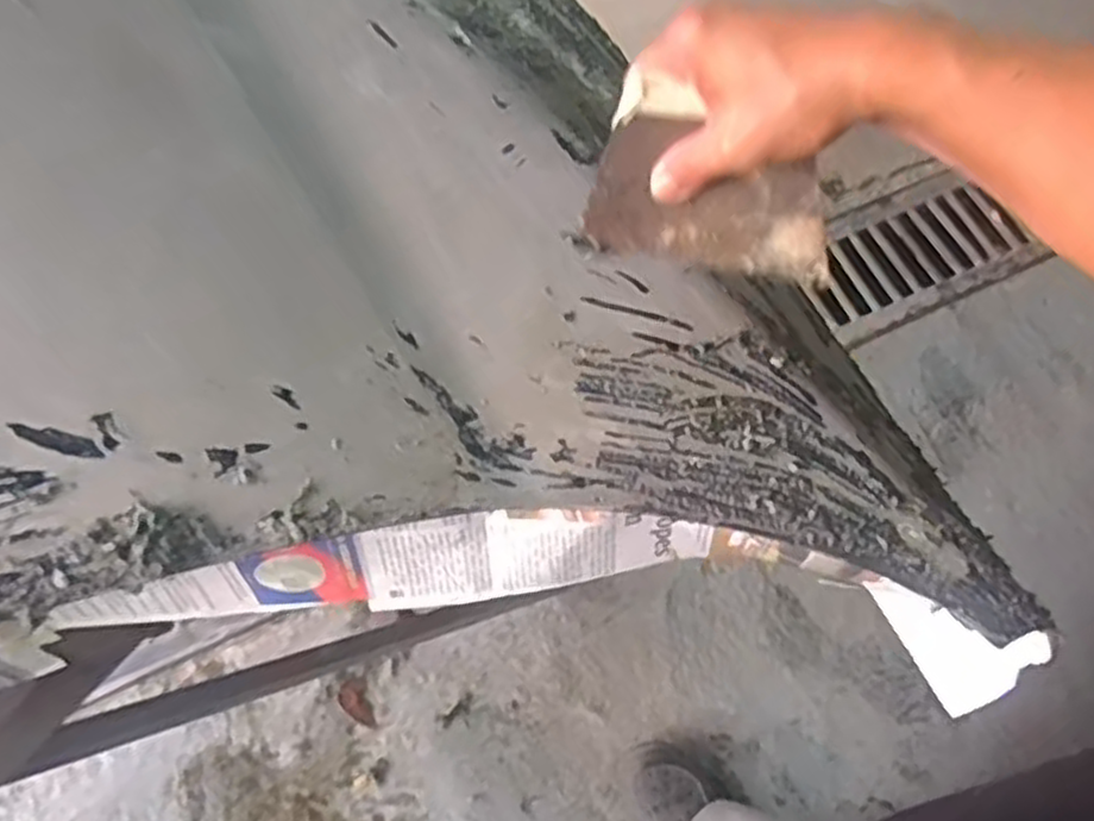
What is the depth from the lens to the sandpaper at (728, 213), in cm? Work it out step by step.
Edge pixels: (581, 216), (828, 257)
Real span across the view ~ 13.2 cm
Span in the image = sqrt((828 - 581)**2 + (257 - 216)**2) = 250 px
Focal length ~ 830 px
Distance = focal length * real span / span in the image = 830 * 13.2 / 250 = 43.8 cm
